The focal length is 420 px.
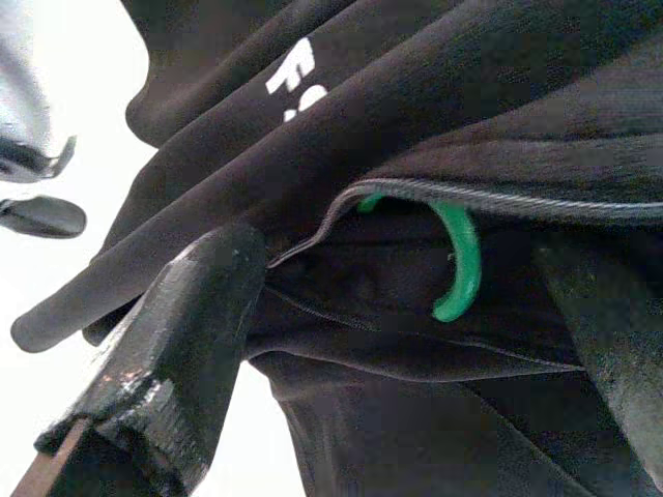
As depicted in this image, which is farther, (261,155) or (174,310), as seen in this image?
(261,155)

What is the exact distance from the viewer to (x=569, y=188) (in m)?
0.069

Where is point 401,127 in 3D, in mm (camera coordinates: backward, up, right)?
(-90, 25, 15)

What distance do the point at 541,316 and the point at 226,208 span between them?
0.093 meters

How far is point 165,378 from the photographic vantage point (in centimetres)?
6.3

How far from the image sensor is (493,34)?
0.266 feet

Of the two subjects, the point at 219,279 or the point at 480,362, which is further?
the point at 480,362

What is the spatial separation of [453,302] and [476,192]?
0.124 feet

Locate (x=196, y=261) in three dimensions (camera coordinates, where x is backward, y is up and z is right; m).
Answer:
(-0.070, -0.003, -0.023)

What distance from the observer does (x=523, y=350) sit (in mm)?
98

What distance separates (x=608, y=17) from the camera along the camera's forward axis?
0.241 ft

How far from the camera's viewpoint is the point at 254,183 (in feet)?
0.388

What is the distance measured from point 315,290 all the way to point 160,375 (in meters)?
0.066

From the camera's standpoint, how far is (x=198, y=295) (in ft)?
0.227

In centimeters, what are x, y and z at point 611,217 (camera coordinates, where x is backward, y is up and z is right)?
(-6.9, 0.4, 4.7)

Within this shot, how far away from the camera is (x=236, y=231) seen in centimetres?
7.6

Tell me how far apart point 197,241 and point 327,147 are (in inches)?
1.66

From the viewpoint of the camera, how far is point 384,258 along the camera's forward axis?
11.7 cm

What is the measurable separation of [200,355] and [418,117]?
0.064 m

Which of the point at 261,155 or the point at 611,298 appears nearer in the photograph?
the point at 611,298
